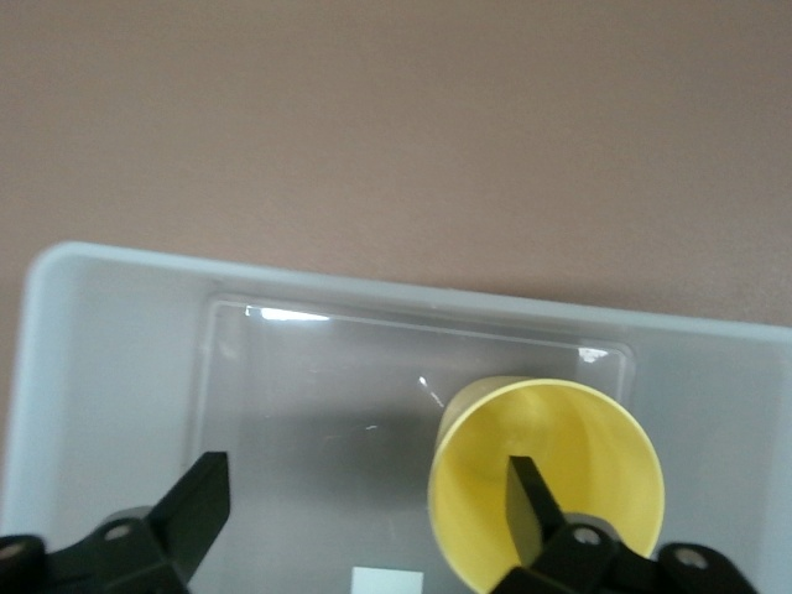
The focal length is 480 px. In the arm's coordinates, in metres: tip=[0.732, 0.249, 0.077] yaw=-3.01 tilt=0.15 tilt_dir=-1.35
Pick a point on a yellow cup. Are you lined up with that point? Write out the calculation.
Yellow cup: at (592, 452)
Spot straight below the gripper: (382, 434)
Offset right in the image ≈ 0.091 m
Offset up in the image ≈ 0.000 m
Image right, in the arm's axes = (cos(yaw), sin(yaw)) = (cos(-3.01), sin(-3.01)) = (-0.991, -0.131)
Image up, in the arm's axes = (-sin(yaw), cos(yaw)) = (0.131, -0.991)
Move = offset right × image right + offset up × image up = 0.091 × (-0.991, -0.131) + 0.000 × (0.131, -0.991) = (-0.090, -0.012) m
Target = tip + move = (0.732, 0.249) + (-0.090, -0.012) = (0.642, 0.237) m
Distance to move = √((-0.090)² + (-0.012)²) = 0.091 m
Lined up (within 0.02 m)? 0.091 ≥ 0.02, so no
